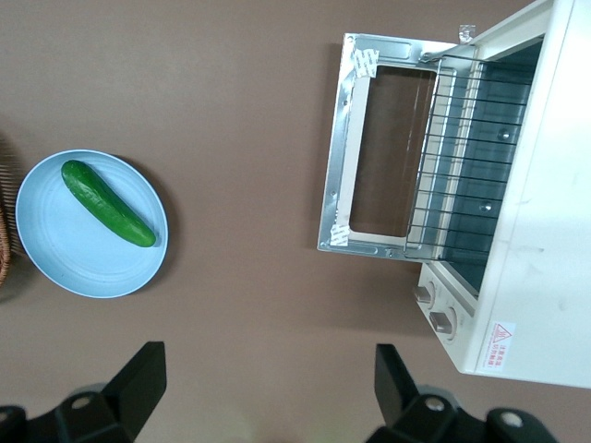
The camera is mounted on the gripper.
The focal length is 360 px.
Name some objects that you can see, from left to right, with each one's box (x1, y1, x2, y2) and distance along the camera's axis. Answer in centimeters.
1. brown wicker basket: [0, 207, 10, 285], 52.1 cm
2. light blue plate: [16, 150, 168, 298], 54.4 cm
3. green cucumber: [61, 160, 156, 247], 49.0 cm
4. white toaster oven: [318, 0, 591, 388], 46.1 cm

